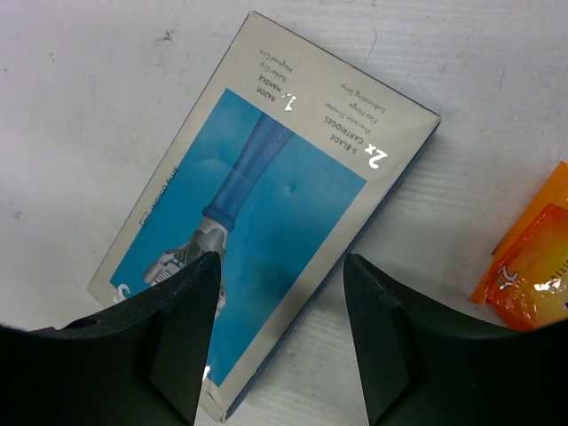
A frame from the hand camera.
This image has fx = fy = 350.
Seen from the camera, which is farther off, the spot at (420, 174) or the spot at (387, 286)?
Answer: The spot at (420, 174), it's more distant.
Seen from the camera, which is farther off, the spot at (308, 105) or the spot at (152, 389)?
Answer: The spot at (308, 105), it's more distant.
Seen from the camera, which is farther off, the spot at (17, 311) or the spot at (477, 147)?
Answer: The spot at (17, 311), it's more distant.
distance camera the spot at (259, 160)
No need to be exact.
Answer: 7in, roughly.
